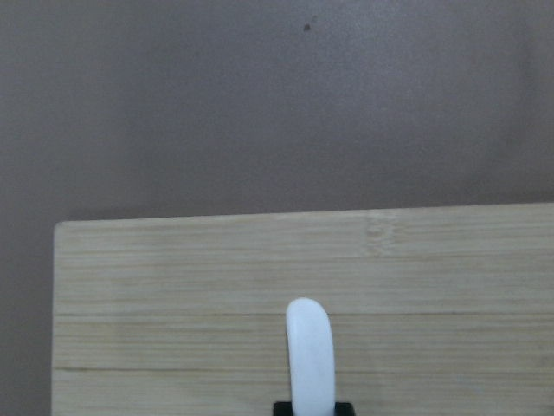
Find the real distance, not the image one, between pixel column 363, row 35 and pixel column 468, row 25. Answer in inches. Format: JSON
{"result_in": 1.9}

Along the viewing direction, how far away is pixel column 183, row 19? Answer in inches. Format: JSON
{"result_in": 7.9}

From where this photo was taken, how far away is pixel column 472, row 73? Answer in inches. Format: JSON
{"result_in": 7.2}

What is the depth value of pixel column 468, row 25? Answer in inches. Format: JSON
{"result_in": 7.3}

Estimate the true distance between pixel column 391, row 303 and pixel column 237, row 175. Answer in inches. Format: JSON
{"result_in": 3.6}

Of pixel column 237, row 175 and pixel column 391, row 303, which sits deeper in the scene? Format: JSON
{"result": "pixel column 237, row 175"}

